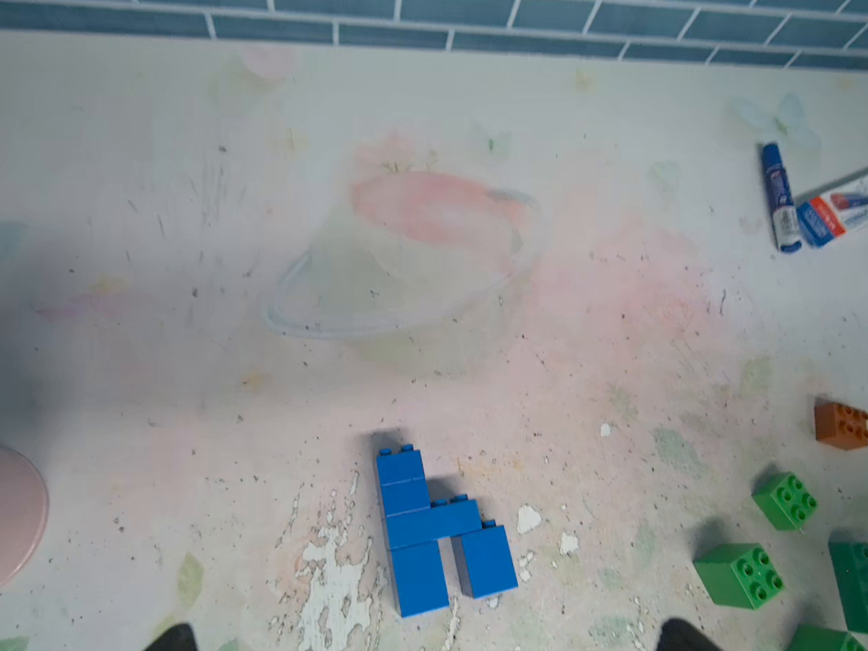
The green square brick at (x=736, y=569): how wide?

I'd say 48 millimetres.

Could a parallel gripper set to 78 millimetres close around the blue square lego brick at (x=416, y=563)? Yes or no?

yes

